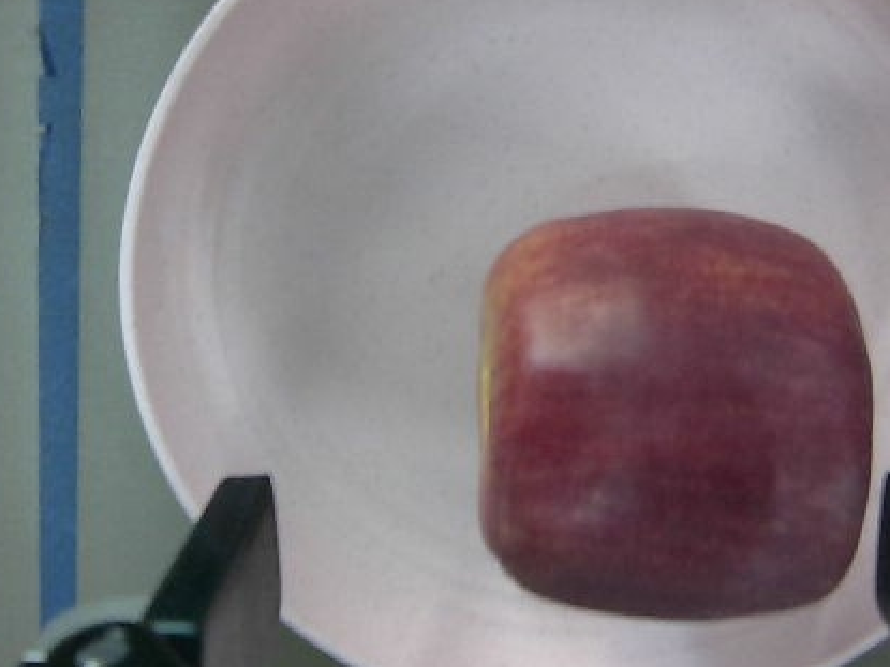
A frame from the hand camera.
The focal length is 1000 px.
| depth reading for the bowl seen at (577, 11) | 20 cm |
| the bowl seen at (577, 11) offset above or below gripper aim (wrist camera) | Up 8 cm |
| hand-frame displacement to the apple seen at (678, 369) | Right 2 cm, then up 2 cm, then forward 0 cm |
